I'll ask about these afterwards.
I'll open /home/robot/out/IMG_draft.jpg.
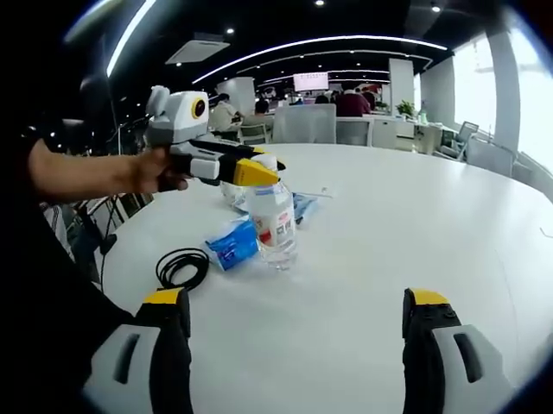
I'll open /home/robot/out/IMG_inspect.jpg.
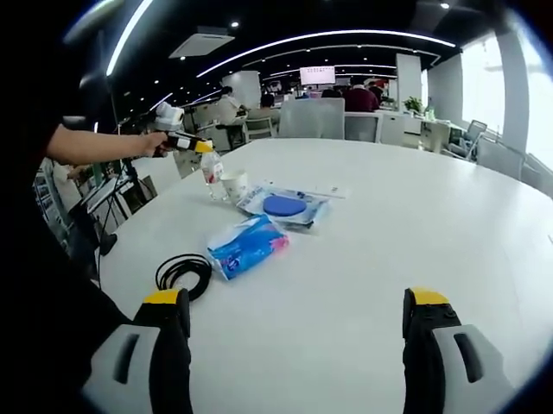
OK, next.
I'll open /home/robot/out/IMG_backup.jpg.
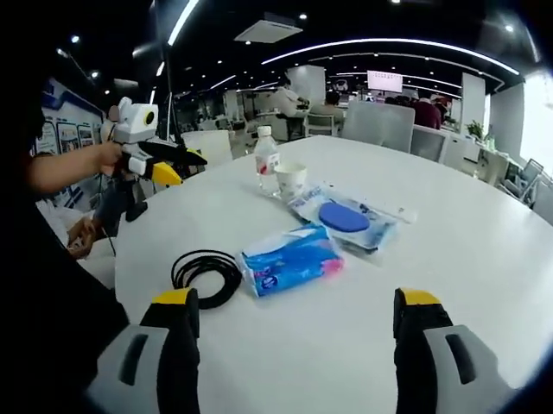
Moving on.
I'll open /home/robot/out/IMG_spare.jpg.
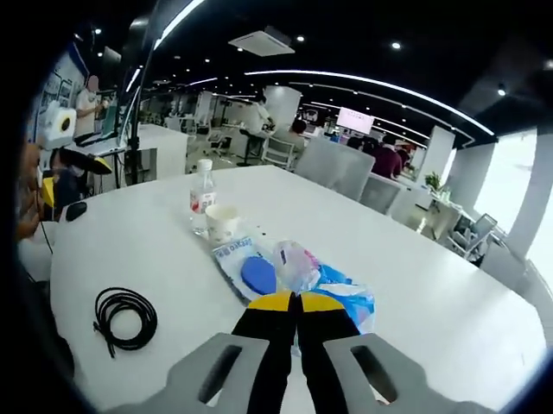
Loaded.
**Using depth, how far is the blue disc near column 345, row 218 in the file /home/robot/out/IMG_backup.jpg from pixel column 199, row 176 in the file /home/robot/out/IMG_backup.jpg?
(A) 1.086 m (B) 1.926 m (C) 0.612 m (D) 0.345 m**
C

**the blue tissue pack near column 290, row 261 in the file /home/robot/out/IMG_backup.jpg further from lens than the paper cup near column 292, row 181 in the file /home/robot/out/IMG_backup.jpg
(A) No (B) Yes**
A

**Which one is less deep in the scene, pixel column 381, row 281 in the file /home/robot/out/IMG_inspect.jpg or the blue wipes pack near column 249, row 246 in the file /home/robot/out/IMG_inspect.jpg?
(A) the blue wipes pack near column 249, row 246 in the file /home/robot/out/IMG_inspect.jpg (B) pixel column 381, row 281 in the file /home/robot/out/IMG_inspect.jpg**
B

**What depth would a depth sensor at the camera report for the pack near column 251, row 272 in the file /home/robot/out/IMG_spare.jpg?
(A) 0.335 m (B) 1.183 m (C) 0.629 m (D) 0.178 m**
A

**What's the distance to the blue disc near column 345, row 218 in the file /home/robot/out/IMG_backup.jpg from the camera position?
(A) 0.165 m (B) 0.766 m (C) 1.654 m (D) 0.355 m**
D

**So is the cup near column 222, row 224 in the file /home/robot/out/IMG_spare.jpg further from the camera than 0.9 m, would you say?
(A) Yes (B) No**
B

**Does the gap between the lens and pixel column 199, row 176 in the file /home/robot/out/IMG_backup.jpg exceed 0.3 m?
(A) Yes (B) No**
A

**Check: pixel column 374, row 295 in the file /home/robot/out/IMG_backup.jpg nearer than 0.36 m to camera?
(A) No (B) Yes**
B

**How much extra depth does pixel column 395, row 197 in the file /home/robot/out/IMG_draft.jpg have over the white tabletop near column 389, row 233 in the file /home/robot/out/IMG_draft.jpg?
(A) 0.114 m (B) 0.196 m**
A

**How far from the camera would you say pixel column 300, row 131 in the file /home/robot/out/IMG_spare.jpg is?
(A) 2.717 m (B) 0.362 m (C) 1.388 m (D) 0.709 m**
A

